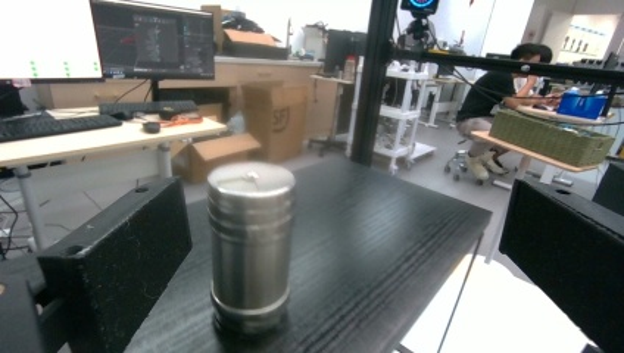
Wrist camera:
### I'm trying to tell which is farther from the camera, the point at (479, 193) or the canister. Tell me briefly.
The point at (479, 193) is farther.

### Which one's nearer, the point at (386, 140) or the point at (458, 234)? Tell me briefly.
The point at (458, 234) is the nearer one.

